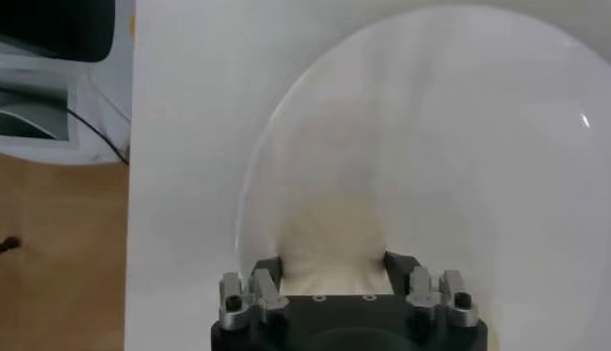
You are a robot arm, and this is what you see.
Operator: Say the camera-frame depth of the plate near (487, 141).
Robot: around 247 millimetres
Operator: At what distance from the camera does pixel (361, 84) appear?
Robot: around 233 millimetres
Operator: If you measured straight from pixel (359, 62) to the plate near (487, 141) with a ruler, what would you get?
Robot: around 110 millimetres
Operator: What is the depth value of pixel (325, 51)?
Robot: around 250 millimetres
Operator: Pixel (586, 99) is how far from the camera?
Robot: around 236 millimetres
